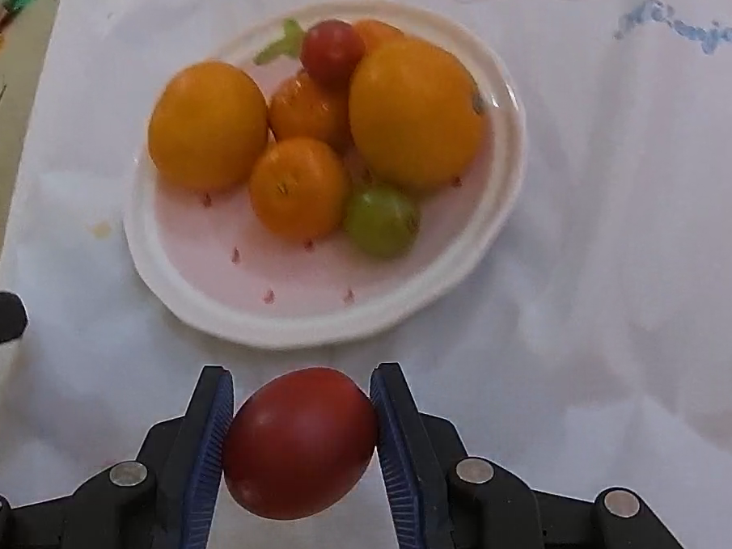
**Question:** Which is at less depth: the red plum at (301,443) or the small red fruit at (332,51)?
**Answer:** the red plum

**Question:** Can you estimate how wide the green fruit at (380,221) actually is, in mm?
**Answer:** 31 millimeters

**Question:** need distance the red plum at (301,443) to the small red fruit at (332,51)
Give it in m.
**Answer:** 0.161 meters

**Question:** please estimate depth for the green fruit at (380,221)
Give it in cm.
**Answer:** 19.7 centimeters

